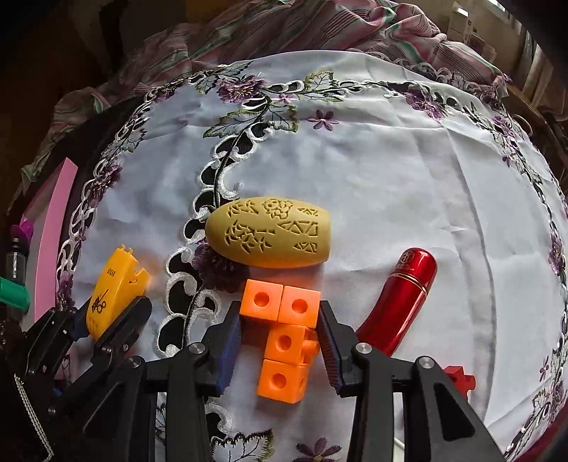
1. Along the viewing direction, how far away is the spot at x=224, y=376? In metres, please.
about 0.072 m
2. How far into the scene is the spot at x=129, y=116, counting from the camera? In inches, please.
about 9.5 in
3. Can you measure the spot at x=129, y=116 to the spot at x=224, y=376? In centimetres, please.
about 38.1 cm
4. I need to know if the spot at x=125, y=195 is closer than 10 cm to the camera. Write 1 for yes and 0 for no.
0
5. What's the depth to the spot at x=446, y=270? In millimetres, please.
about 120 mm
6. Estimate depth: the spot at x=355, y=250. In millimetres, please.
about 134 mm
